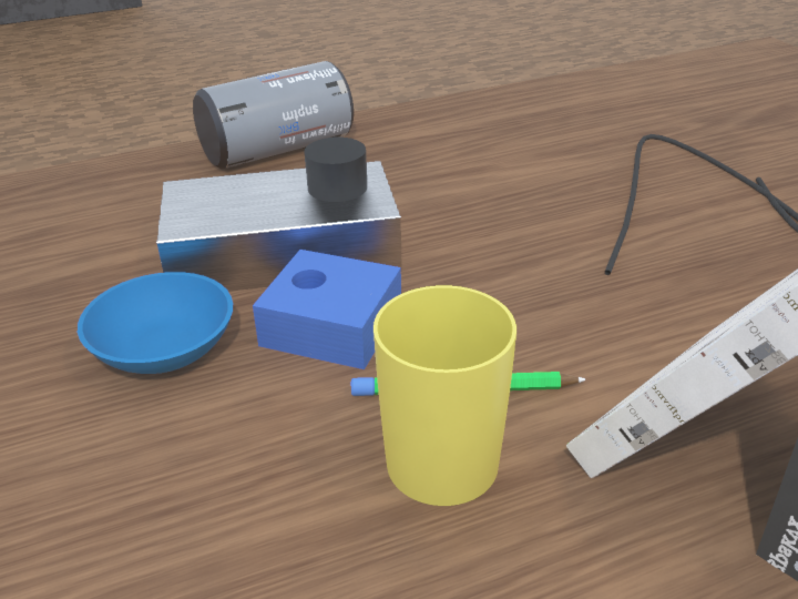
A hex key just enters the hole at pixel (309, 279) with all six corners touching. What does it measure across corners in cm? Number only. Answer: 2.1
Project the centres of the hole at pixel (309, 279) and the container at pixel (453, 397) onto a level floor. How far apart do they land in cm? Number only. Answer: 14.5
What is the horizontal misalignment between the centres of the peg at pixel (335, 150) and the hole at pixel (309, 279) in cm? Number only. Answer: 9.5
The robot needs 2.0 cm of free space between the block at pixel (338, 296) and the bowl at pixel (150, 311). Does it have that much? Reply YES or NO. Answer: NO
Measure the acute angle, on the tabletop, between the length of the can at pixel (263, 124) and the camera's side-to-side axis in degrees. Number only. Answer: 32
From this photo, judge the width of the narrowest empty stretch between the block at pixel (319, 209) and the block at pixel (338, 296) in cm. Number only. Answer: 0.6
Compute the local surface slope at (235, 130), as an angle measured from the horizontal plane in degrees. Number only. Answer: 74
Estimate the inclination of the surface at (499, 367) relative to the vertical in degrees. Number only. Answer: 1
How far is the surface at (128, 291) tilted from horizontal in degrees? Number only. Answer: 65
